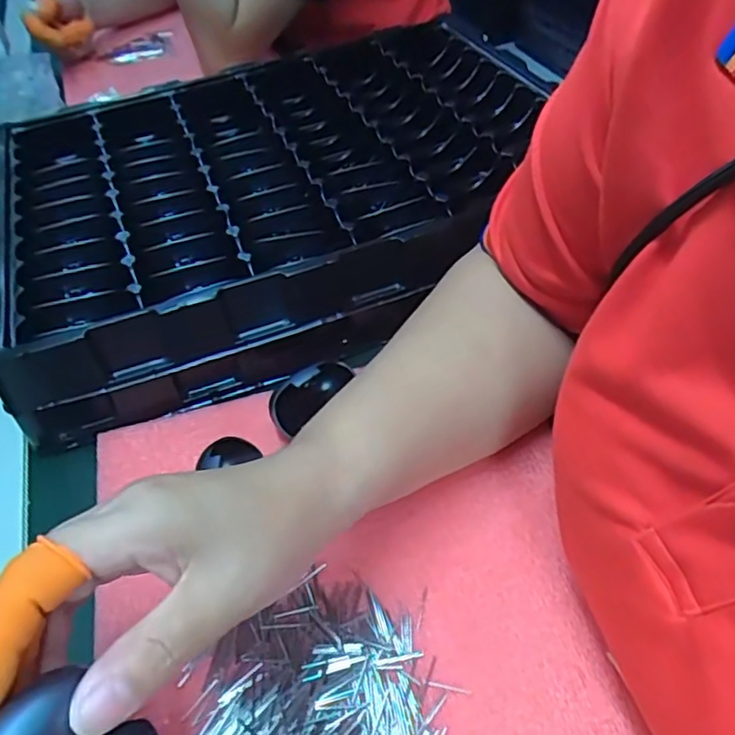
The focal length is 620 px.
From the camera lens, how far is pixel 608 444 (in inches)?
9.15

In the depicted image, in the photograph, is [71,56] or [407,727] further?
[71,56]

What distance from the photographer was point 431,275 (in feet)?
1.350

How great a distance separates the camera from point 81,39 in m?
0.796

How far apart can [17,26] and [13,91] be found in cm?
26.9

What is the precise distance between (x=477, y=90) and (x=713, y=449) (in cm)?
48.5

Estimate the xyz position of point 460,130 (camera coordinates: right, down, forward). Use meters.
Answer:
(0.079, -0.200, 0.518)

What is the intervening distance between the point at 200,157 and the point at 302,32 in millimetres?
401

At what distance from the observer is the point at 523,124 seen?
21.00 inches

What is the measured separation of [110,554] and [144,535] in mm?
12

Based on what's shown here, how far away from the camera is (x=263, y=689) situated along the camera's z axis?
0.908 ft

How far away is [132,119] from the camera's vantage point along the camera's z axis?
559 millimetres

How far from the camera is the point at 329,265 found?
1.249ft

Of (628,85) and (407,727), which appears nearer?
(628,85)

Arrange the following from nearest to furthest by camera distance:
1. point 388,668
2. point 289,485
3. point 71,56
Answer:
point 289,485
point 388,668
point 71,56

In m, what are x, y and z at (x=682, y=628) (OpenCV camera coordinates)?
(0.103, 0.085, 0.202)

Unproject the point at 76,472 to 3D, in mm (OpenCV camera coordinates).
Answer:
(-185, 67, 390)

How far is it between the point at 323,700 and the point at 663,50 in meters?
0.282

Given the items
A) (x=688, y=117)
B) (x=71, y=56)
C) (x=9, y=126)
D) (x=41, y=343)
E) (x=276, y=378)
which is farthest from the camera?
(x=71, y=56)

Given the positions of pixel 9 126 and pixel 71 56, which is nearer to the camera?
pixel 9 126

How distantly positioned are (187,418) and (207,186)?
0.608 feet

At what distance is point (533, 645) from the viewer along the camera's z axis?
284 millimetres

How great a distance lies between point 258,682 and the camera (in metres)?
0.280
